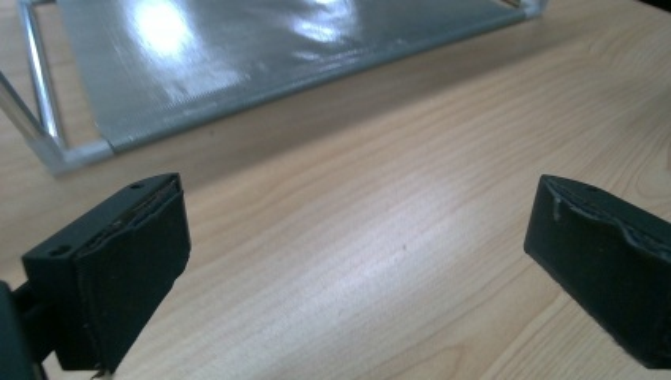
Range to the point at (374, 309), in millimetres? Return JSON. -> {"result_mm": 166}
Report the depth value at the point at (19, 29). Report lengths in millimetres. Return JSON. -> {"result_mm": 302}
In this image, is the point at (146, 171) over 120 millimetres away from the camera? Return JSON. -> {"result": true}
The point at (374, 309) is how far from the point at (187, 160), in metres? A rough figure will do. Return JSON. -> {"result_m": 0.15}
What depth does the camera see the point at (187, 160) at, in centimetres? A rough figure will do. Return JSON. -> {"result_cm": 22}
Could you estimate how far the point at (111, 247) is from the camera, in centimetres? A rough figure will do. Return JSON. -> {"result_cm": 6}
